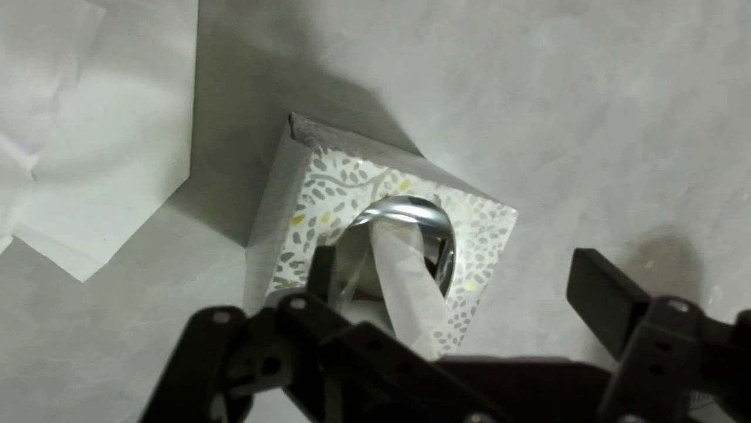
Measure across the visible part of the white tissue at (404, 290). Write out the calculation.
Physical size ~ 2.4 cm
Edge pixels: (383, 297), (435, 281)
Size in the image = sqrt((435 - 383)**2 + (297 - 281)**2) = 54 px
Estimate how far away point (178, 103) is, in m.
0.277
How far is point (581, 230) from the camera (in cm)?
39.9
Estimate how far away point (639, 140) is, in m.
0.383
